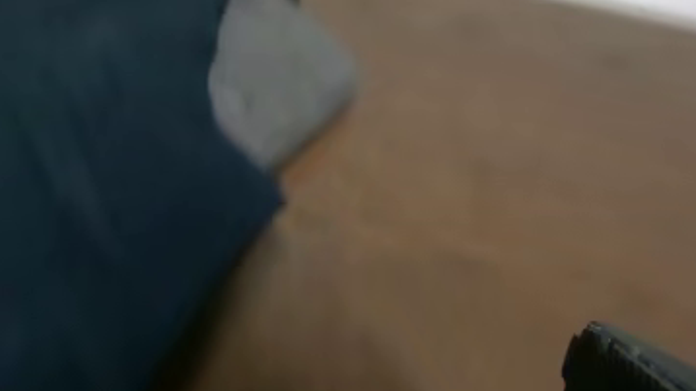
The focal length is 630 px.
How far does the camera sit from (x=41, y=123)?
22.9 cm

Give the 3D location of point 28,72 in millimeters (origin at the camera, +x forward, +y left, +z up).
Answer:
(251, 136, 51)

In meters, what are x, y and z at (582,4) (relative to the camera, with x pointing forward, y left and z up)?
(0.571, -0.205, 0.169)

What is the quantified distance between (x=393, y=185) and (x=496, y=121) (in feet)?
0.340

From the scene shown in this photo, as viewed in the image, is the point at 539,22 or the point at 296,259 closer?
the point at 296,259

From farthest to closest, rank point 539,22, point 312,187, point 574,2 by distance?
point 574,2, point 539,22, point 312,187

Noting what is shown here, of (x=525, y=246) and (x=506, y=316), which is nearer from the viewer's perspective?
(x=506, y=316)

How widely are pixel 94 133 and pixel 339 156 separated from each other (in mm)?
154

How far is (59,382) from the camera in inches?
6.61

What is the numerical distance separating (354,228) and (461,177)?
8.0 centimetres

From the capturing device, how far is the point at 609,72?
1.606ft

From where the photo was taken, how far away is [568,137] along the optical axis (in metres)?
0.414

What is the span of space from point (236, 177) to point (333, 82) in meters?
0.140

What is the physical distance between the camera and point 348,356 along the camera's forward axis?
0.866 ft

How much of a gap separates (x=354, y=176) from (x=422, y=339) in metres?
0.100

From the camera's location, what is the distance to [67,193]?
0.674ft

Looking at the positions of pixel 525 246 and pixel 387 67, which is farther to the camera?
pixel 387 67

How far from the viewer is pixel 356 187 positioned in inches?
13.28

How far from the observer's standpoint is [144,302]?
0.192m

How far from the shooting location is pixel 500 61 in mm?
469

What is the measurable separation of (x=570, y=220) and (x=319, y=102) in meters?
0.148

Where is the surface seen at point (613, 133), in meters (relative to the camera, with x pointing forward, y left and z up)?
(0.429, -0.170, 0.041)

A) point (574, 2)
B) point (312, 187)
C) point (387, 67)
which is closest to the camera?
point (312, 187)
